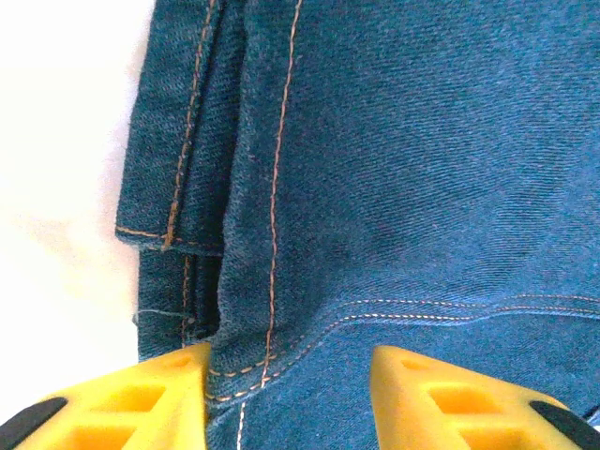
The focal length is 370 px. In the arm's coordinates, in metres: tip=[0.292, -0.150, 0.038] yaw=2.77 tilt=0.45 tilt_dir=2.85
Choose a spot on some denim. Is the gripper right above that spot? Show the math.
Denim: pixel (394, 188)
Spot straight below the gripper: (290, 352)
Gap right in the picture ≈ 0.033 m
Gap up in the picture ≈ 0.039 m
Picture right, in the arm's axes = (cos(yaw), sin(yaw)) = (cos(2.77), sin(2.77)) = (-0.932, 0.363)
Picture up, in the arm's axes = (-sin(yaw), cos(yaw)) = (-0.363, -0.932)
Move = gap right · picture right + gap up · picture up = 0.033 · (-0.932, 0.363) + 0.039 · (-0.363, -0.932) = (-0.045, -0.024) m
Target = tip + move = (0.292, -0.150) + (-0.045, -0.024) = (0.247, -0.174) m
Distance to move = √((-0.045)² + (-0.024)²) = 0.051 m
Lined up (within 0.02 m)? 0.051 ≥ 0.02, so no
